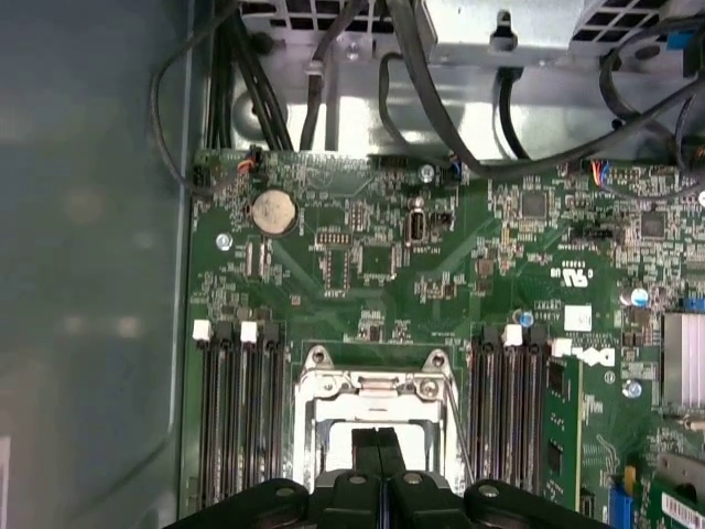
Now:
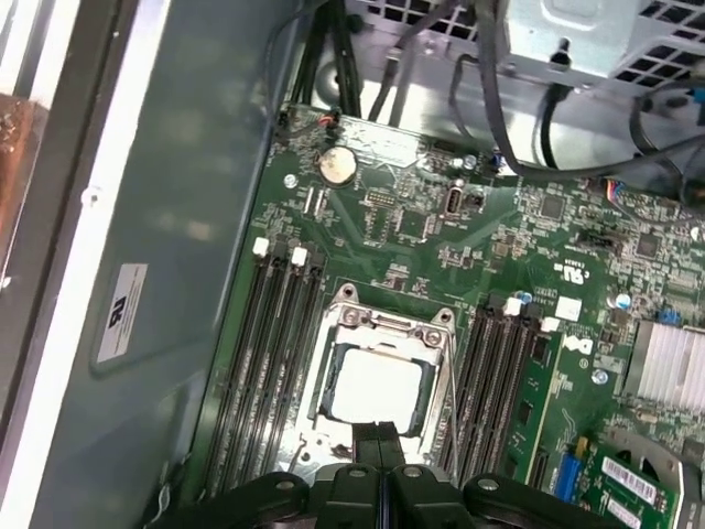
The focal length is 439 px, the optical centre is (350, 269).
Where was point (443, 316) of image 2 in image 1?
[435, 360]
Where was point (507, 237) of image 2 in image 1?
[489, 251]
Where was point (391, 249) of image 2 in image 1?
[358, 295]
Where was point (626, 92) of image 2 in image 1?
[588, 52]
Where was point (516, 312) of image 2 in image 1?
[518, 341]
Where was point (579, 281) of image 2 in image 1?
[584, 283]
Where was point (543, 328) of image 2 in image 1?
[555, 353]
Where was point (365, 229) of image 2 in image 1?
[322, 279]
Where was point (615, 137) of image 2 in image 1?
[587, 107]
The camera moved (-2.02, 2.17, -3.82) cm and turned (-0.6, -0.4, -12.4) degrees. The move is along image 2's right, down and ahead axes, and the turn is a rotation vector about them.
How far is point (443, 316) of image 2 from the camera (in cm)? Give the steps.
Same point in image 1: (435, 360)
Lens distortion: small
Without the rotation = (435, 360) rotated by (0.6, 0.4, 12.4) degrees = (417, 372)
Disparity in y = 372 - 316 = 56 px
Pixels from centre = 372 - 269 = 103 px
Depth = (focal length * move down - pixels from centre * move ahead) / disparity = (439 * 2.17 - 103 * (-3.82)) / 56 = (952.63 - (-393.46)) / 56 = 1346.09 / 56 = 24.0 cm
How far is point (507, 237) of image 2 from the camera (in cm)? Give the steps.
Same point in image 1: (489, 251)
Lens distortion: small
Without the rotation = (489, 251) rotated by (0.6, 0.4, 12.4) degrees = (493, 277)
Disparity in y = 277 - 237 = 40 px
Pixels from centre = 277 - 269 = 8 px
Depth = (focal length * move down - pixels from centre * move ahead) / disparity = (439 * 2.17 - 8 * (-3.82)) / 40 = (952.63 - (-30.56)) / 40 = 983.19 / 40 = 24.6 cm
